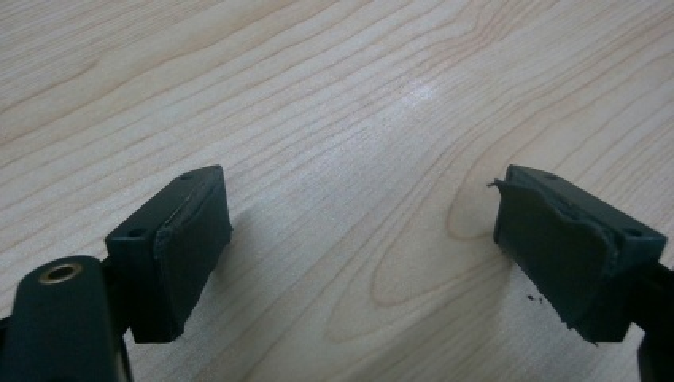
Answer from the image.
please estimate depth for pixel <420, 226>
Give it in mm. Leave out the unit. 104
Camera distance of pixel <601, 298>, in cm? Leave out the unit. 6.1
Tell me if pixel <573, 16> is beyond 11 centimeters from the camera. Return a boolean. true
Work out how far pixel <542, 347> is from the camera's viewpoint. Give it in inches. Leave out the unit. 3.6
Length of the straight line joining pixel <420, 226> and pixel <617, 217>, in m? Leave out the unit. 0.049
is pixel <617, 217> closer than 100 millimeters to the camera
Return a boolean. true
